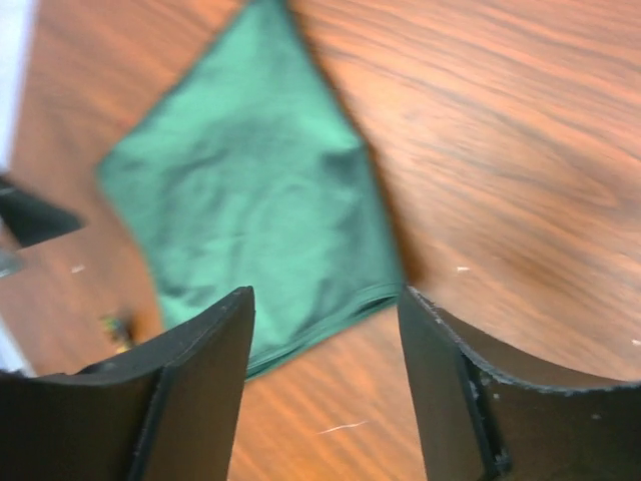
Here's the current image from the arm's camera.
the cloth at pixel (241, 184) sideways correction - left by 2.6 inches
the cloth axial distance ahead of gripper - 6.0 inches
